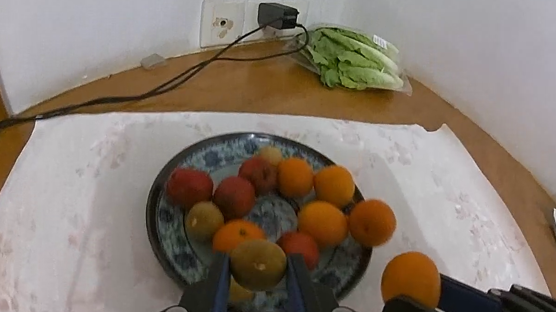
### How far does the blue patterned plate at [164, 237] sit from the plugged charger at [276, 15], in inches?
16.7

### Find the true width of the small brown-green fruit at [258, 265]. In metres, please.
0.023

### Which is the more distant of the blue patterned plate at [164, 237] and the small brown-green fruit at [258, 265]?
blue patterned plate

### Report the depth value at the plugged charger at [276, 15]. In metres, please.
0.430

